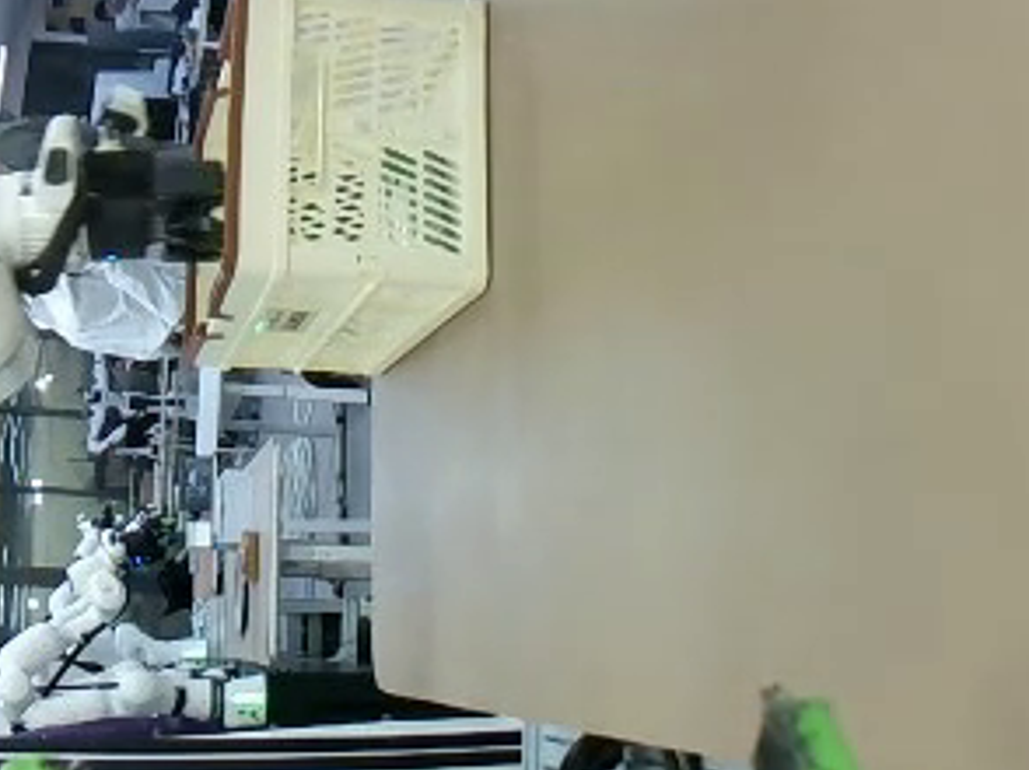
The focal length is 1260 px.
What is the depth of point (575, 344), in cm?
79.1
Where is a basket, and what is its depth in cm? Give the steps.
Position in the image: (348, 99)
Edges: (229, 170), (484, 191)
Apparent size = √((484 - 229)² + (191 - 170)²) = 256 px
True size ≈ 19.8 cm
Distance from the camera = focal length · true size / apparent size = 1260 · 19.8 / 256 = 97.5 cm
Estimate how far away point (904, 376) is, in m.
0.463
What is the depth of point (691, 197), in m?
0.645
